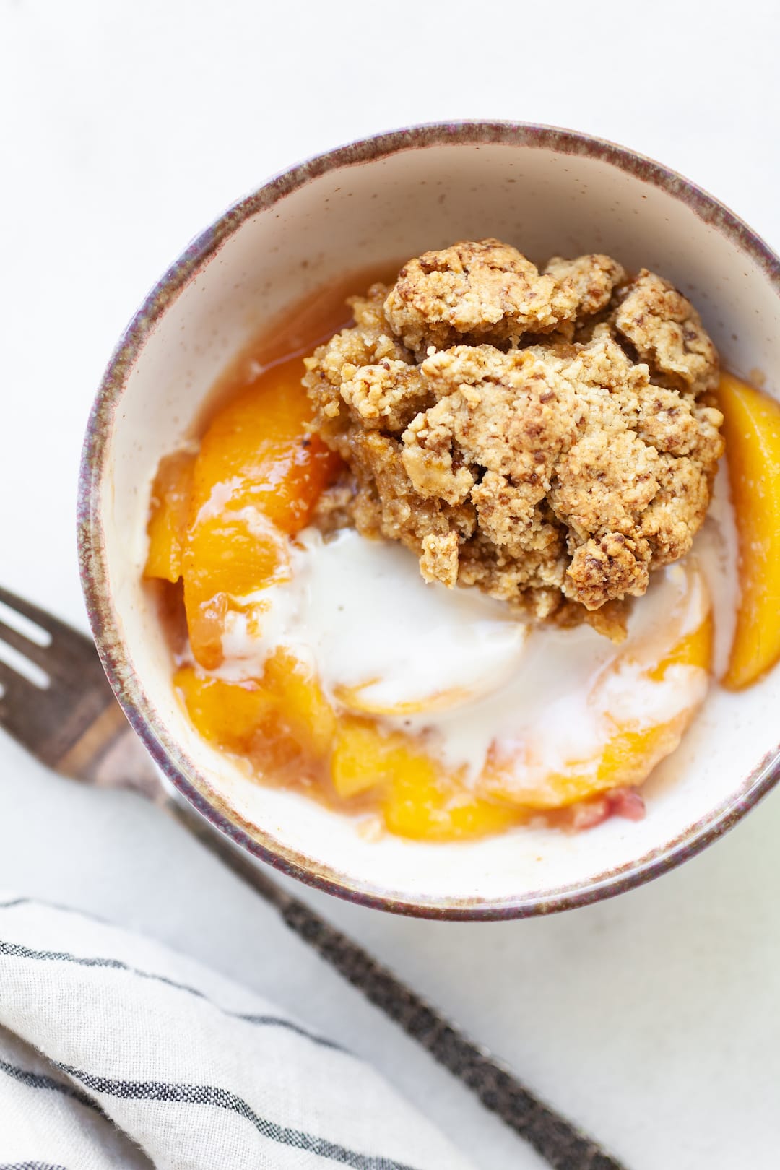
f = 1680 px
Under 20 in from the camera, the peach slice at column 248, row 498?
Yes.
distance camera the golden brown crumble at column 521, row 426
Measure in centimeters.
26.2 cm.
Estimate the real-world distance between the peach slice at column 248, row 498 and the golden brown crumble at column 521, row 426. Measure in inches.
2.0 in.
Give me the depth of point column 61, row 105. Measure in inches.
12.6 in.
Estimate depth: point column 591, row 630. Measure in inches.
11.4 in.
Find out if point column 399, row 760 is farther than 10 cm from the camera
Yes.
